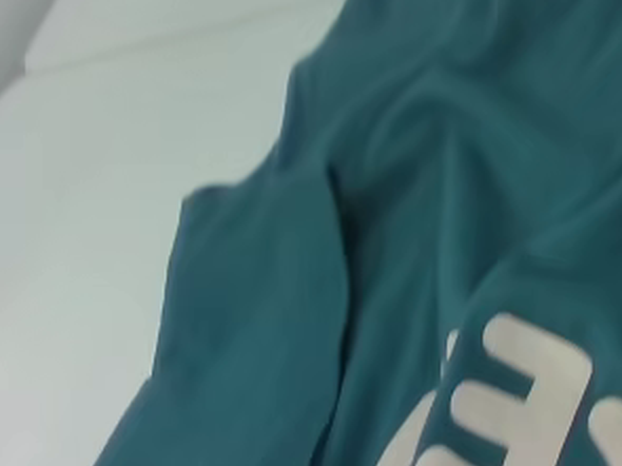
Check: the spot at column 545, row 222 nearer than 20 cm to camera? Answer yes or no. no
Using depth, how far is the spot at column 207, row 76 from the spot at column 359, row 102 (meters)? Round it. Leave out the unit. 0.17
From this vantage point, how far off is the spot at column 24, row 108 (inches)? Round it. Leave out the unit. 33
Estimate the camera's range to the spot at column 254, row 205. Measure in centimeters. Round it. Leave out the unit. 50
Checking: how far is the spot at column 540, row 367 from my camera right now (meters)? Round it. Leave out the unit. 0.35
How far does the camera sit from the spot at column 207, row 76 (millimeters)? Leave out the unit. 660
